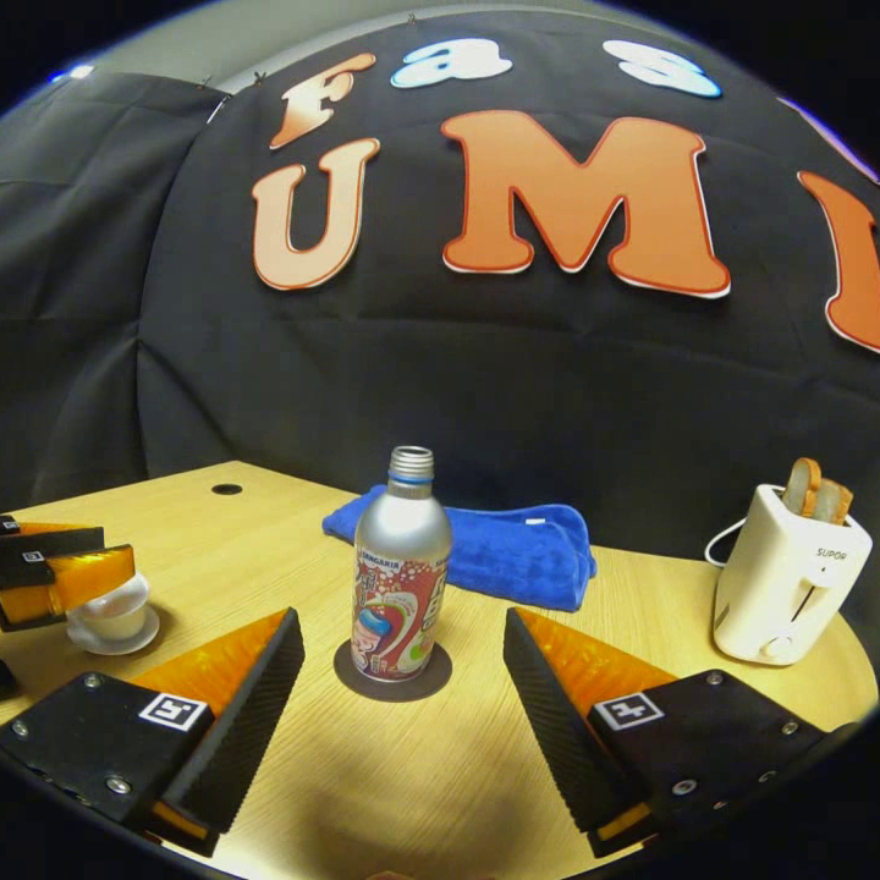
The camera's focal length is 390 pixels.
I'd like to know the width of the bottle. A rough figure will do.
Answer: Around 5 cm
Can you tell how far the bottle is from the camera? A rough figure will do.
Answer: Around 21 cm
